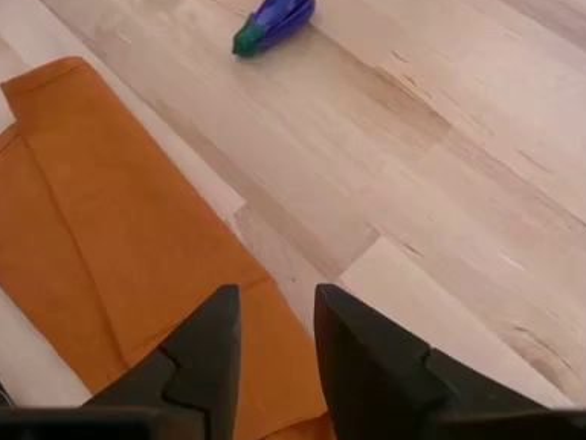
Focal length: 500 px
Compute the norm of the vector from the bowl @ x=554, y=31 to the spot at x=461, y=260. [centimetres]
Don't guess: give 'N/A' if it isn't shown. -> N/A
What's the camera's distance to the orange cloth @ x=104, y=246, in centimetres? Don't guess: give 'N/A' if it isn't shown. -> ~32.1 centimetres.
Depth comparison between the spot at x=396, y=133 and the spot at x=112, y=379: which is farther? -> The spot at x=396, y=133.
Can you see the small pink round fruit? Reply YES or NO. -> NO.
